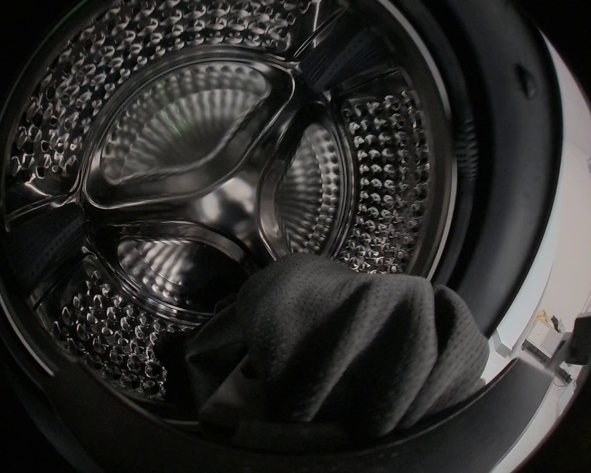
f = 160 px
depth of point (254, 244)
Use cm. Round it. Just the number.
26
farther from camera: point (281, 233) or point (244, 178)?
point (281, 233)
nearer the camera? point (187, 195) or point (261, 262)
point (187, 195)
